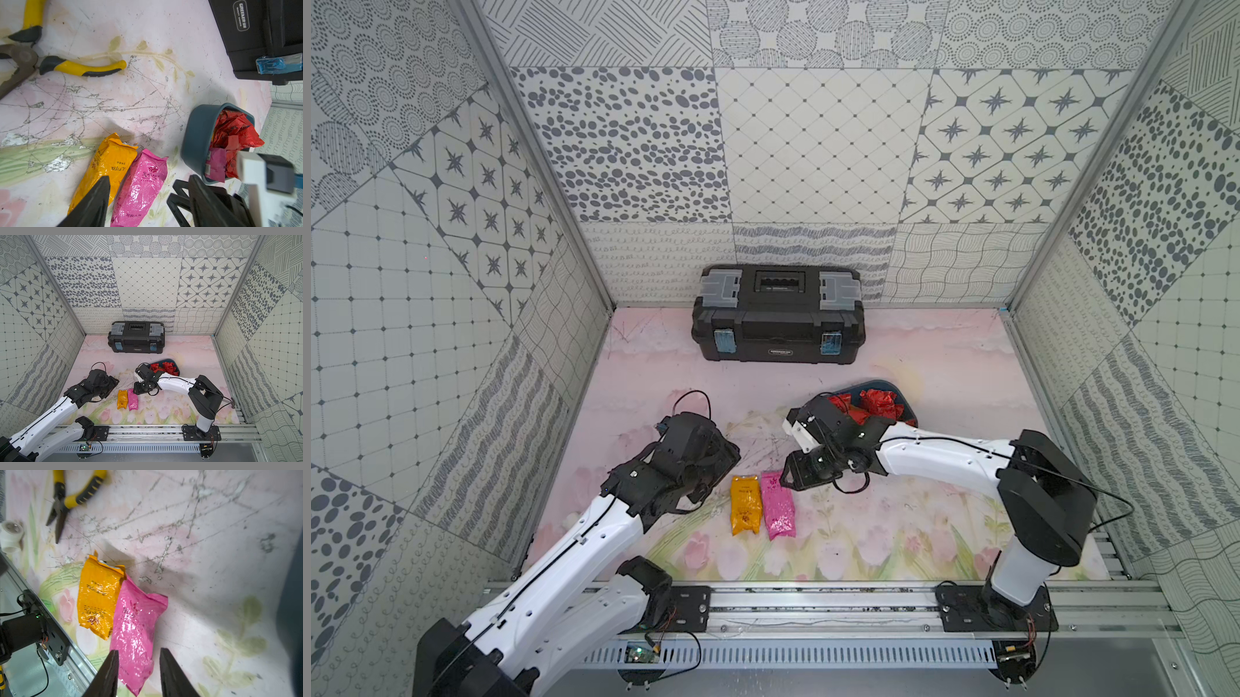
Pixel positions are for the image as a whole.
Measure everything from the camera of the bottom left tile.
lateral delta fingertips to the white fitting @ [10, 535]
0.290 m left
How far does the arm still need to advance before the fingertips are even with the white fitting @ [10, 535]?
0.239 m
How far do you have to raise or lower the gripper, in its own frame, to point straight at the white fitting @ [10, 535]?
0.046 m up
